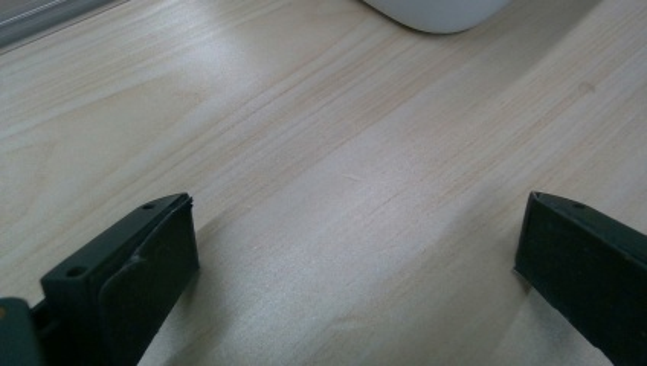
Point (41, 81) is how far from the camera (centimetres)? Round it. Approximately 13 centimetres
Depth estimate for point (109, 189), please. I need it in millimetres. Approximately 107 millimetres
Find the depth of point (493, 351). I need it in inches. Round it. Approximately 3 inches
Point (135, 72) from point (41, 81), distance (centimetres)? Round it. Approximately 3 centimetres
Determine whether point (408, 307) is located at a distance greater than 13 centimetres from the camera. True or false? False
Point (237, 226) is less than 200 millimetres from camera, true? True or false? True
